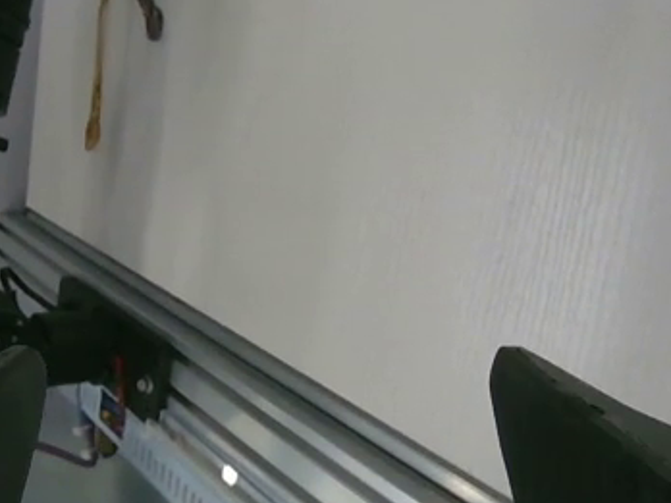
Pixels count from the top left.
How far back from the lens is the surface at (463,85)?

14.6 in

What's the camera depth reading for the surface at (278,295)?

18.9 in

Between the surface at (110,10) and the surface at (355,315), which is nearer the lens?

The surface at (355,315)

